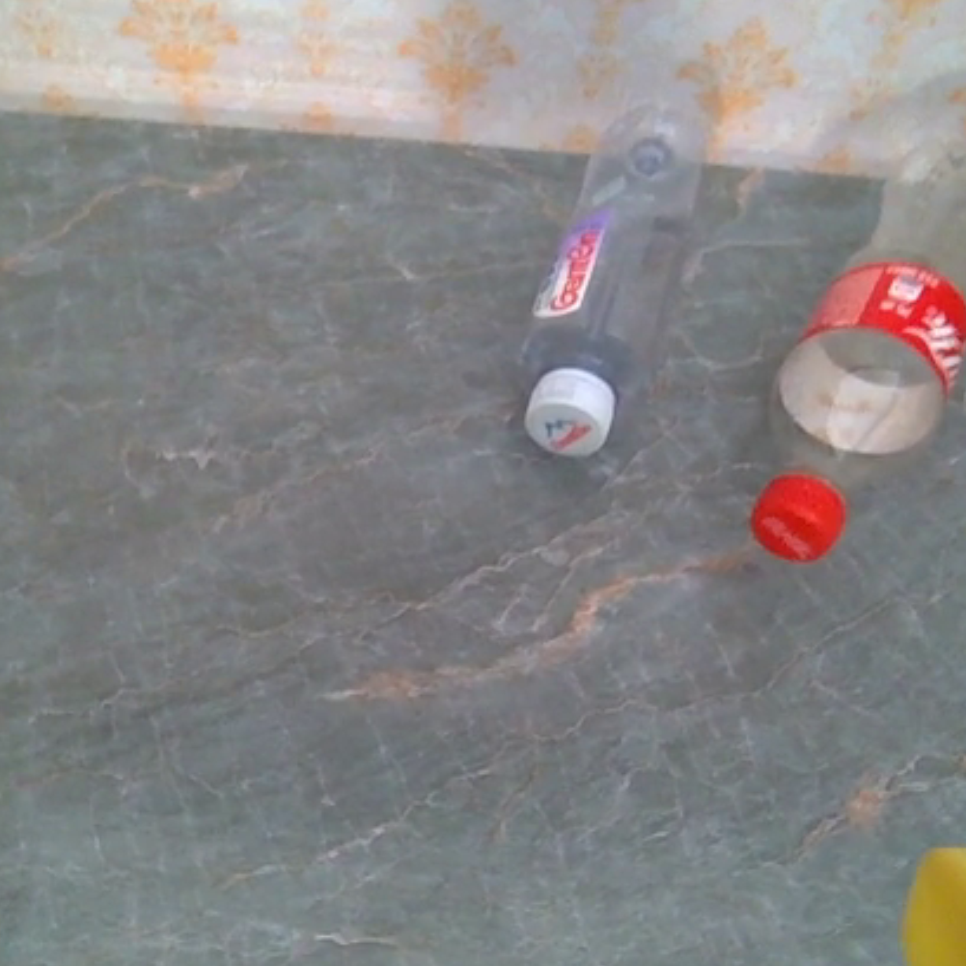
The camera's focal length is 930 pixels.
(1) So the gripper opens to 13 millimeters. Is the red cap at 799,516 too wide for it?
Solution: Yes
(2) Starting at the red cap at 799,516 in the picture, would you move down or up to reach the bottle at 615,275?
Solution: up
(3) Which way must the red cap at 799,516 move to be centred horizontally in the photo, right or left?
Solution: left
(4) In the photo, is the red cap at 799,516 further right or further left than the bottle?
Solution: right
